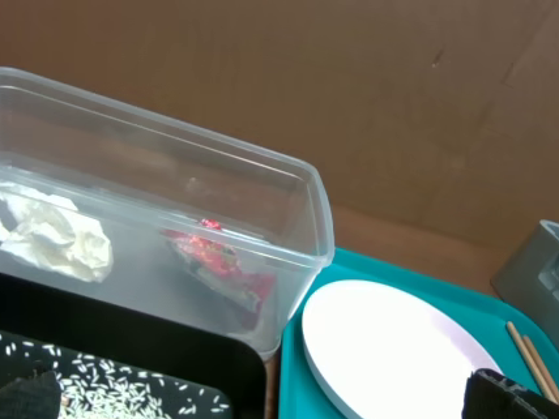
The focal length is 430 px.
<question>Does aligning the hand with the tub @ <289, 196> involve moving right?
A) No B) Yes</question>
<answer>B</answer>
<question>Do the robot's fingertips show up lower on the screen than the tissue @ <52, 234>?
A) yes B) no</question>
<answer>A</answer>
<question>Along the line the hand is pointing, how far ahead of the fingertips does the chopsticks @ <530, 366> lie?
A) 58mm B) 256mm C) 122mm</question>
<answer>B</answer>
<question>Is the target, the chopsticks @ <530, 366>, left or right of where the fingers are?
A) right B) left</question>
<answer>A</answer>
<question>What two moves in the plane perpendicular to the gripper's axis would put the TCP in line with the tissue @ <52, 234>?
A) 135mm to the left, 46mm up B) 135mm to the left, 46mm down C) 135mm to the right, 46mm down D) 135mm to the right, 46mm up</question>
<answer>B</answer>
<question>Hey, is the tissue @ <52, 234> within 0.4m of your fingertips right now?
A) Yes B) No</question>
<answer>A</answer>
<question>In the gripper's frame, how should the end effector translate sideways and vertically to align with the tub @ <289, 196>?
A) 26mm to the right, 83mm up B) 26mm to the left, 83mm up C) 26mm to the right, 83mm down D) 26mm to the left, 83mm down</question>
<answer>C</answer>
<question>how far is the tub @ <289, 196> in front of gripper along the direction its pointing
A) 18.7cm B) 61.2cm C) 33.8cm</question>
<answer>C</answer>
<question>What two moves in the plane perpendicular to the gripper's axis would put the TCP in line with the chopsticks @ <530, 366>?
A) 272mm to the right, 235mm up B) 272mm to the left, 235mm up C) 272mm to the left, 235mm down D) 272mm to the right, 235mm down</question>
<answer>D</answer>
